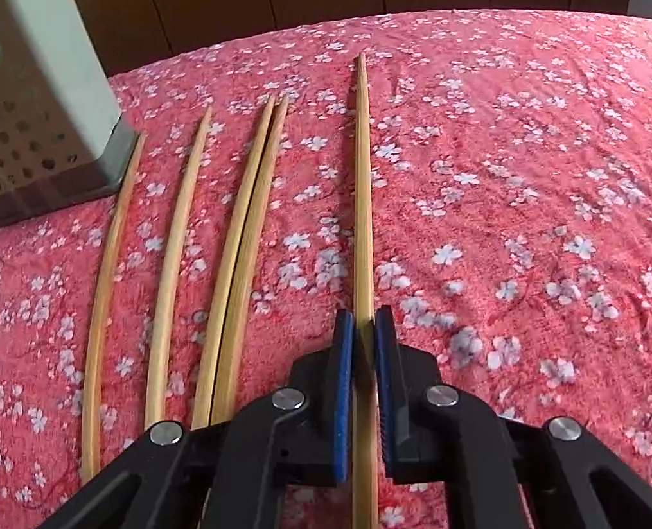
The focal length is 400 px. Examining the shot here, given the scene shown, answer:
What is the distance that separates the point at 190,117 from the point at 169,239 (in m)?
0.11

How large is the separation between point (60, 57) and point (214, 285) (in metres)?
0.14

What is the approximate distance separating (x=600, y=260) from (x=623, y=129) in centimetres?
10.7

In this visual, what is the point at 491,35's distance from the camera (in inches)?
9.75

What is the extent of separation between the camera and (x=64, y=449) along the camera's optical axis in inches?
4.76

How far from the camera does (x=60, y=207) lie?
203 mm

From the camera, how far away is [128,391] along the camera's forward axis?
0.13 meters

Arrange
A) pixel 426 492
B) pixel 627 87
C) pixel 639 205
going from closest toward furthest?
pixel 426 492 → pixel 639 205 → pixel 627 87

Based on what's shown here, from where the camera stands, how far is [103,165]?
0.19 metres

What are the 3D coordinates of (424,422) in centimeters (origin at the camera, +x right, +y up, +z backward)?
(1.8, -3.1, -7.1)

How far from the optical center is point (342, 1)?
111.9cm

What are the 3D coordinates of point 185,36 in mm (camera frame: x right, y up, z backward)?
(-503, 756, -1133)

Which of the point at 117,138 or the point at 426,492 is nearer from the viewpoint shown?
the point at 426,492

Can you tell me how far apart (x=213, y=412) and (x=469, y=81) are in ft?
0.72

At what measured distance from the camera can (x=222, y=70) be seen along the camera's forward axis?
0.26 metres

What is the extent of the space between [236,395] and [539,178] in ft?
0.51

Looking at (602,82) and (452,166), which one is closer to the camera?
(452,166)

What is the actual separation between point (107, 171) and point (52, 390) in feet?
0.40

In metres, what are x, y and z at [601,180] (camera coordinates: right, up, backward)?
(0.131, 0.038, -0.153)

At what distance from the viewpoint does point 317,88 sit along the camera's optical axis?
8.94 inches

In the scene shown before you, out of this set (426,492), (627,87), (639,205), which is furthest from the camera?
(627,87)

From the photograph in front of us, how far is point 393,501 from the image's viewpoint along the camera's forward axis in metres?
0.10

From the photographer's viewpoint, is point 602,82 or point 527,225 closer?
point 527,225
